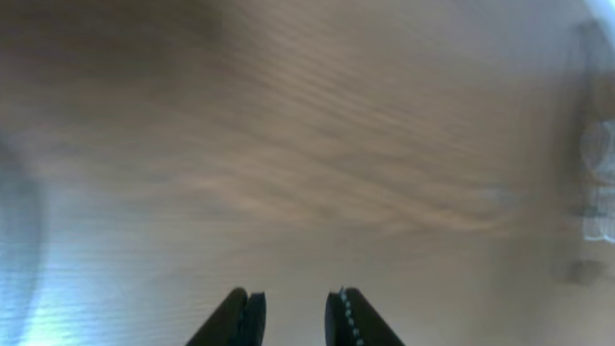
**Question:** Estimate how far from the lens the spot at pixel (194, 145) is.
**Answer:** about 18.4 cm

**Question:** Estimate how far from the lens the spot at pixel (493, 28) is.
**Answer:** about 34.8 cm

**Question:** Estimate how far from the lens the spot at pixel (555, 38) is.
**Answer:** about 43.8 cm

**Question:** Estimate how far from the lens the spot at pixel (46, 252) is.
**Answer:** about 14.9 cm

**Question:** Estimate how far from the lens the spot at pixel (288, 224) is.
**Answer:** about 22.7 cm

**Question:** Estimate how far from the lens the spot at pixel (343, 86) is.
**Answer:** about 24.1 cm

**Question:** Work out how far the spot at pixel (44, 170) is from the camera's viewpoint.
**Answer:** about 14.5 cm

